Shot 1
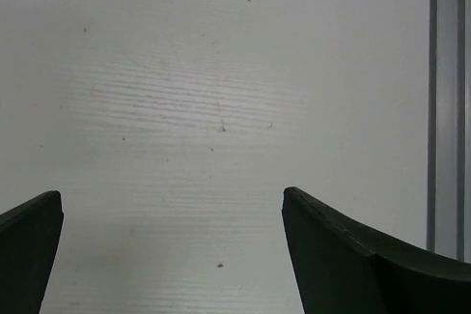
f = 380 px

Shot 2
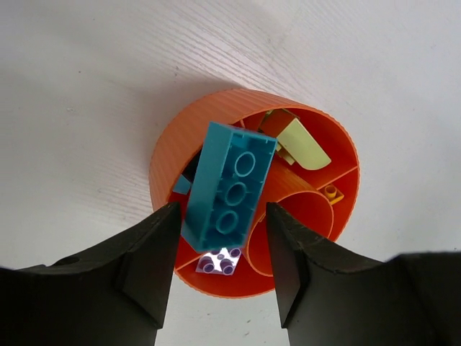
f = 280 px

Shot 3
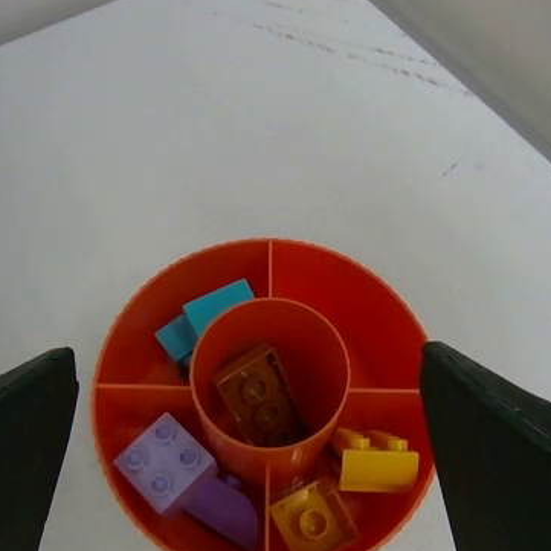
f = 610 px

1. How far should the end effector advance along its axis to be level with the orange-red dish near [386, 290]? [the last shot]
3.6 inches
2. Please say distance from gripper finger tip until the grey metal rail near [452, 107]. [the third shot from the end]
12.0 inches
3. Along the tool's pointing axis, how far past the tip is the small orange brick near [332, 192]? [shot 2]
1.9 inches
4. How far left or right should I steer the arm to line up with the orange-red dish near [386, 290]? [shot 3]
2.3 inches to the right
